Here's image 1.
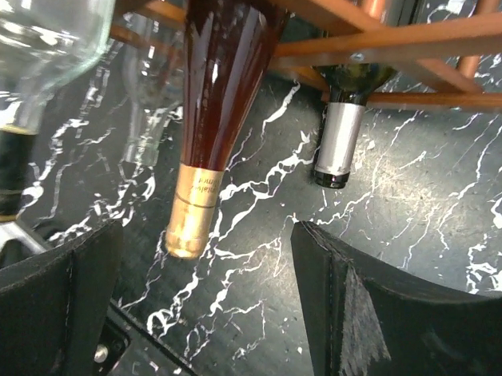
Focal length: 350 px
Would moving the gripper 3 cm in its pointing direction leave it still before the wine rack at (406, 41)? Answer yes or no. Yes.
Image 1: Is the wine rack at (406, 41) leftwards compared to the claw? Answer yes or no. No.
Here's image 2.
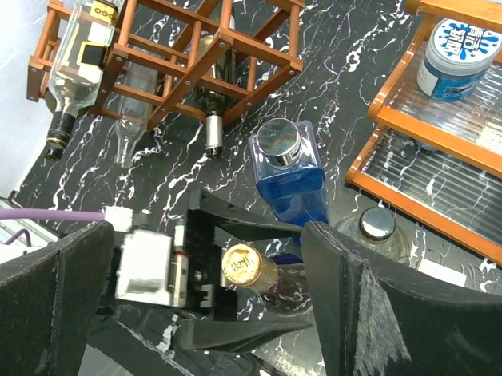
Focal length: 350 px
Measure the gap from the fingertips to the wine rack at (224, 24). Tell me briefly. approx 36.4 cm
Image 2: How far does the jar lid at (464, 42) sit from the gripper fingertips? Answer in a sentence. I'd put it at 35.1 cm.
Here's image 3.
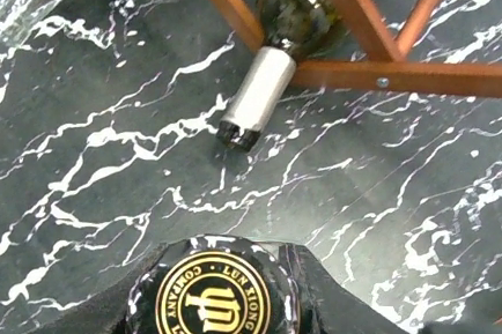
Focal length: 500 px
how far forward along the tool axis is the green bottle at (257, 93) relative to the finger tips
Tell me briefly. About 18.4 cm, forward only.
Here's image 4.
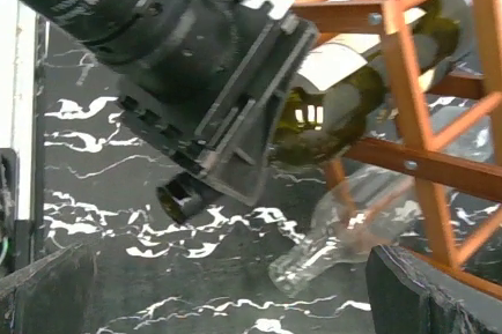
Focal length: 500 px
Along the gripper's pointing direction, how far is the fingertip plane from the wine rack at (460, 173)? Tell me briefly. 12.8 cm or so.
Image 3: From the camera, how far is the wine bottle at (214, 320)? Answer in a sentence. I'd say 8.8 cm.
